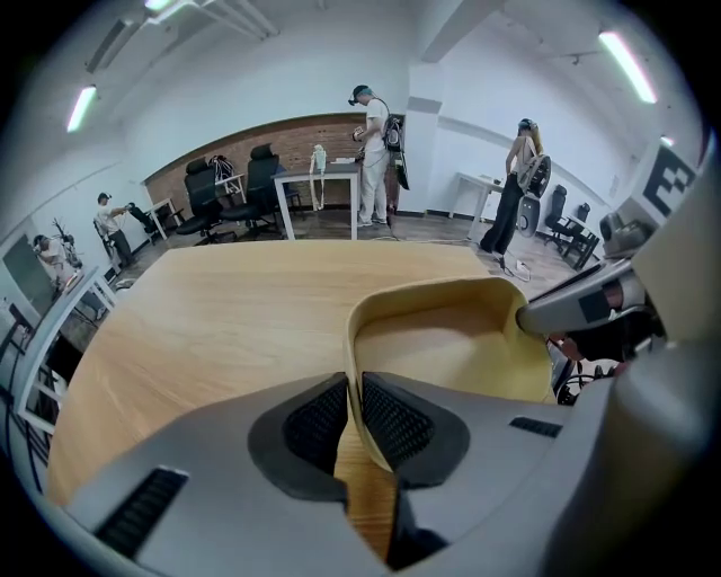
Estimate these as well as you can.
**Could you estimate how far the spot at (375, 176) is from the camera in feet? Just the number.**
5.4

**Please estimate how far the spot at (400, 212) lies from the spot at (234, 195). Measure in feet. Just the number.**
8.3

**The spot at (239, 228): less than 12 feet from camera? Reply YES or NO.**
YES

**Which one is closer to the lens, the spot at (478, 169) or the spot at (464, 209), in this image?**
spot at (478, 169)

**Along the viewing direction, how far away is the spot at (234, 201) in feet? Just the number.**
7.1

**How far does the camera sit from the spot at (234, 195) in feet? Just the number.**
6.9

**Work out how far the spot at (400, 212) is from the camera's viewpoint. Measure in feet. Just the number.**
7.5

